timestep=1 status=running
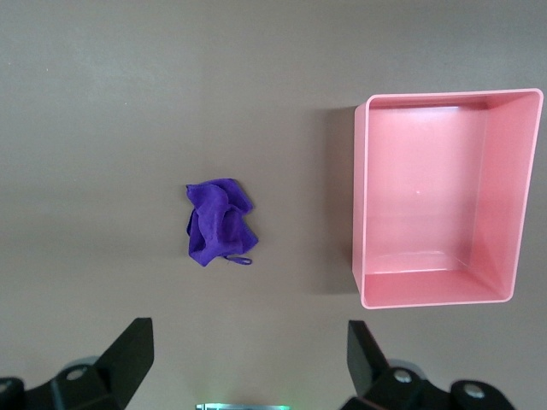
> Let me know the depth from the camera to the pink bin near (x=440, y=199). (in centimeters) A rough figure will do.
58
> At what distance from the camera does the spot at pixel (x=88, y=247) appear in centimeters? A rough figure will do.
59
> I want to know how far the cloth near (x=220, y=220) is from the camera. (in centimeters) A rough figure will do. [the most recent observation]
52
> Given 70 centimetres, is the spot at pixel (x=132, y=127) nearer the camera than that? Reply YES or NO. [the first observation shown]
YES
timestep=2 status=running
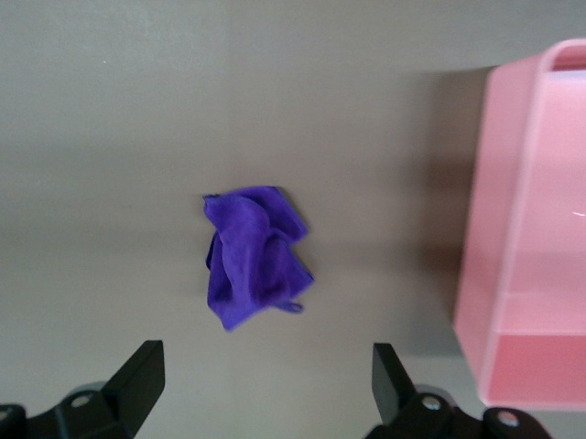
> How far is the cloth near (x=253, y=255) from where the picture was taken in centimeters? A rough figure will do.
34
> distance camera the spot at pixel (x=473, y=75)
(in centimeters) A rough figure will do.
33
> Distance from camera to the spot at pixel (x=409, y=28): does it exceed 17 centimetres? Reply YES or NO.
YES
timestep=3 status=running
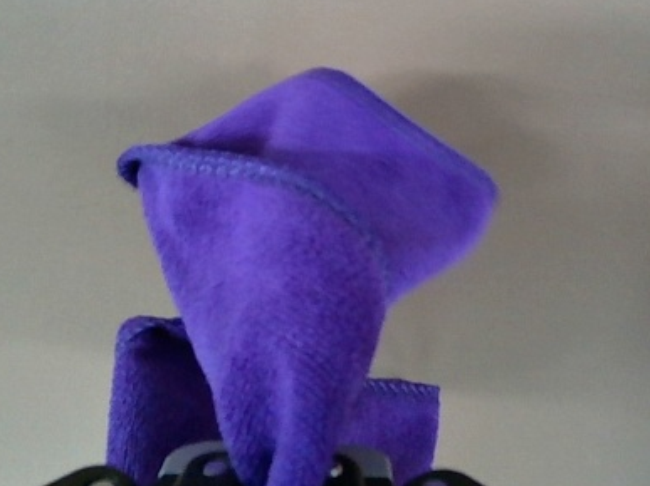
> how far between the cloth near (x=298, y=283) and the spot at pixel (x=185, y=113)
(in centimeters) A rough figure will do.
15
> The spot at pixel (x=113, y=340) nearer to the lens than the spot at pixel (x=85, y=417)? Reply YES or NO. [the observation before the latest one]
NO
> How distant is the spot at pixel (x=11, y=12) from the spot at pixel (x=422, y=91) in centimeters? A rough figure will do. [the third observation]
17
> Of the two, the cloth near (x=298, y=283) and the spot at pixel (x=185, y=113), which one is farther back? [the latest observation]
spot at pixel (x=185, y=113)
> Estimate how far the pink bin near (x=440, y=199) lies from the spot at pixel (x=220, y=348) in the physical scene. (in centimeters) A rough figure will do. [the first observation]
50
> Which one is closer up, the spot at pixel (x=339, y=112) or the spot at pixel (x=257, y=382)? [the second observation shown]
spot at pixel (x=339, y=112)
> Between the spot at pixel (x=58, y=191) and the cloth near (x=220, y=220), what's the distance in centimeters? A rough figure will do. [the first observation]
30
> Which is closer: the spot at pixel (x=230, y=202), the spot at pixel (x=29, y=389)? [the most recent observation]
spot at pixel (x=230, y=202)
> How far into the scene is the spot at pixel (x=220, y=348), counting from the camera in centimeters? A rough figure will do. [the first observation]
65
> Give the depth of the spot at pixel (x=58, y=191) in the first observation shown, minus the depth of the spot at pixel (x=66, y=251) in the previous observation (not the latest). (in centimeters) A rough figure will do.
14
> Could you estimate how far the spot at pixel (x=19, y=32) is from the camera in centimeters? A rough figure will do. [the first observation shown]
51
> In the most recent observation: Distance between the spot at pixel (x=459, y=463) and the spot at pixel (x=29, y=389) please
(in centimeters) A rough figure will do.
23
